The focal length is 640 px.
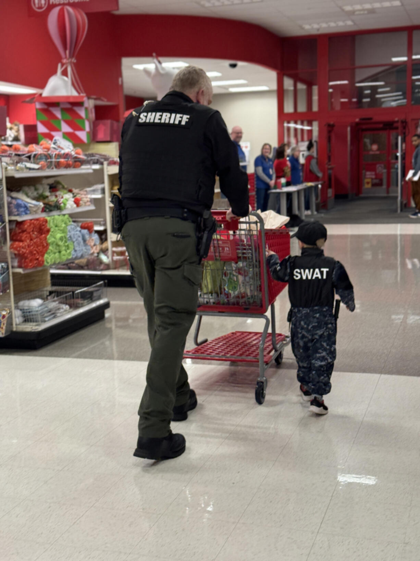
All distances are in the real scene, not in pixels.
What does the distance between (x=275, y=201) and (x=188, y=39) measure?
3.98m

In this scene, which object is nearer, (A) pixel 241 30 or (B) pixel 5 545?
(B) pixel 5 545

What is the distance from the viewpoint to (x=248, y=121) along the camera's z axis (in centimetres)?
2442

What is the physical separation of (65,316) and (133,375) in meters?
1.23

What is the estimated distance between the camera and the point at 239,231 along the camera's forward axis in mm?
3531

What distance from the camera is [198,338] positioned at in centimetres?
483

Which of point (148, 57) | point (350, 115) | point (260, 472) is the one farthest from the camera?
point (350, 115)

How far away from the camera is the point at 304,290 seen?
3.25 metres

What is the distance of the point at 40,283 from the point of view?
5.36 metres

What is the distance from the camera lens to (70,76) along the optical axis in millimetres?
7641

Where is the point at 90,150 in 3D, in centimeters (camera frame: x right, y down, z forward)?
(-147, -159, 789)

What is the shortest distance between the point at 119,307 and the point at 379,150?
57.0 ft

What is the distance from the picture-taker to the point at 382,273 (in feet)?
23.2

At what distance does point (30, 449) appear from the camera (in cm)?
295

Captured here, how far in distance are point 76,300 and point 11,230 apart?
3.16ft

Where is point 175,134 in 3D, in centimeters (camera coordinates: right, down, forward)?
(-15, -62, 274)

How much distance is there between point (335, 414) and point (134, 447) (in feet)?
3.39

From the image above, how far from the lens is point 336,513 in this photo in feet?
7.57

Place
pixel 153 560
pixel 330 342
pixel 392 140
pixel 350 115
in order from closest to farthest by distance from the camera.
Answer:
pixel 153 560 < pixel 330 342 < pixel 350 115 < pixel 392 140

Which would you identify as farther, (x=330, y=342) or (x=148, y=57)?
(x=148, y=57)

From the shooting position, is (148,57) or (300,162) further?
(300,162)

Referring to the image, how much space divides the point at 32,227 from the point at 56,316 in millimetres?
719

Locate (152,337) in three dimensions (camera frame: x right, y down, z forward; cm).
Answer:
(-26, 26, 296)
